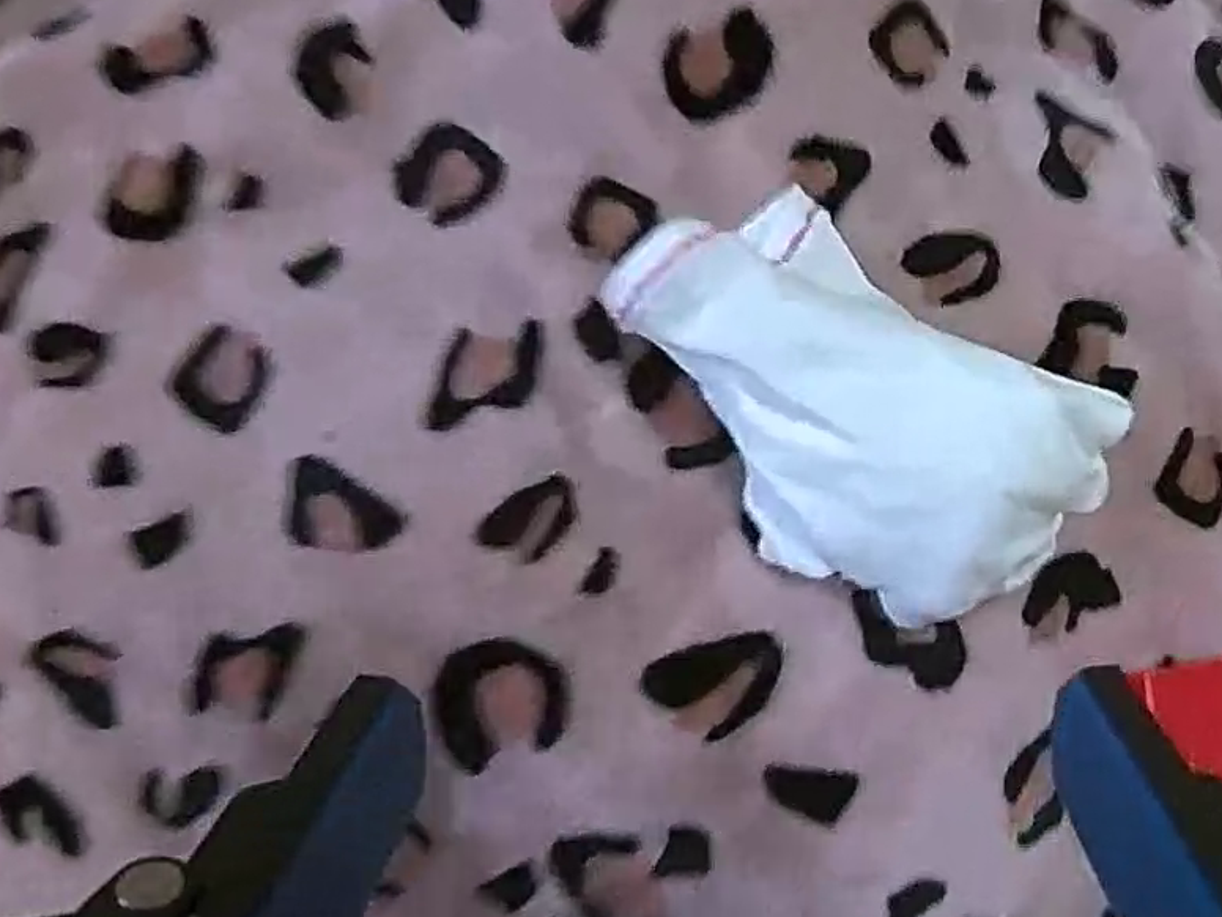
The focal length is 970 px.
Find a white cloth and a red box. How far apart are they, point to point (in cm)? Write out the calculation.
White cloth: at (920, 467), depth: about 22.1 cm
Red box: at (1218, 716), depth: about 23.1 cm
Gap across the image: about 11.2 cm
Depth gap = 23.1 - 22.1 = 1.0 cm
Distance = sqrt(gap across the image^2 + depth gap^2) = sqrt(11.2^2 + 1.0^2) = 11.2 cm
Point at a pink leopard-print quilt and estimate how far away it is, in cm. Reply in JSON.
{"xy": [150, 19], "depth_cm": 24.4}
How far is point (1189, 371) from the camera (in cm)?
28.2
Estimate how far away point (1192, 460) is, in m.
0.279
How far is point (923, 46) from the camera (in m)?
0.288
